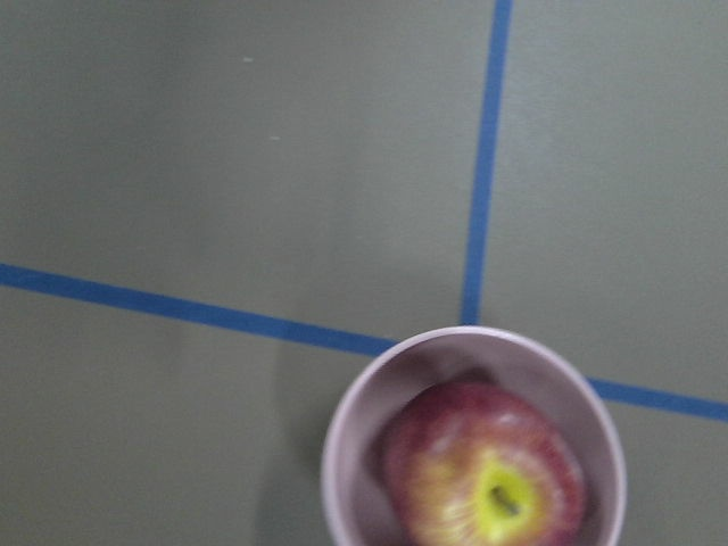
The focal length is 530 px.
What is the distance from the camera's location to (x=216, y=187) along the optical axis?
26.5cm

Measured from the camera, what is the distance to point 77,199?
25.5 centimetres

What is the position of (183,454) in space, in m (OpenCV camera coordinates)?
(-0.084, 0.084, 0.247)

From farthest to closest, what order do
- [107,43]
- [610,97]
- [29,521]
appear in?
1. [610,97]
2. [107,43]
3. [29,521]

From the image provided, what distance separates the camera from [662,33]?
1.018 ft

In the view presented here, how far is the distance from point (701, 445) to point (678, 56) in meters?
0.222

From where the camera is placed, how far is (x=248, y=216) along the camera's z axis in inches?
10.47

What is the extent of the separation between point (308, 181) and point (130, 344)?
11.8 cm

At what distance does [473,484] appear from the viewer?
0.704 ft

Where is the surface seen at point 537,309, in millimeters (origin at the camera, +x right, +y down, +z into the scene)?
(92, 18, 279)

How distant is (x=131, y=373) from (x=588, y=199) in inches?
9.95

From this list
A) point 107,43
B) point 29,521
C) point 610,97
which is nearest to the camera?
point 29,521

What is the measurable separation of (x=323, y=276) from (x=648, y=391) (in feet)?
0.601

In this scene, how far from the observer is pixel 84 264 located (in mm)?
252

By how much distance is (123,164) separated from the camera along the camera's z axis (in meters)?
0.261

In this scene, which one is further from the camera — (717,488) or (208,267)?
(717,488)

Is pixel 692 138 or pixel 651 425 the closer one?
pixel 651 425

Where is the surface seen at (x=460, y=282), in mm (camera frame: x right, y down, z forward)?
(50, 4, 275)

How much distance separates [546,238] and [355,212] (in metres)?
0.104

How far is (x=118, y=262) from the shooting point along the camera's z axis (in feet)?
0.836

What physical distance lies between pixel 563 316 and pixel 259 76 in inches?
8.03

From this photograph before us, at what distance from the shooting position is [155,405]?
0.248 metres
